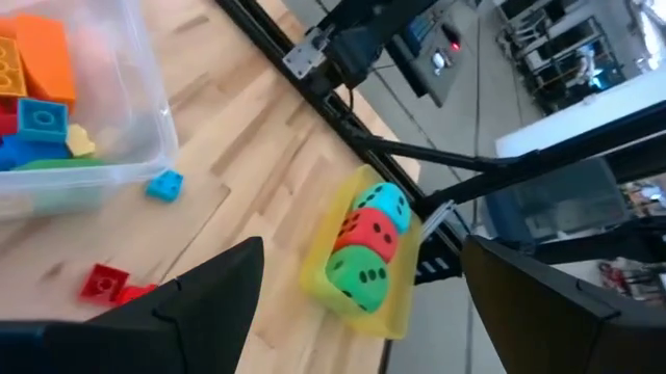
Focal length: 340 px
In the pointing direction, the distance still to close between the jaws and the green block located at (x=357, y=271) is 31.7 cm.
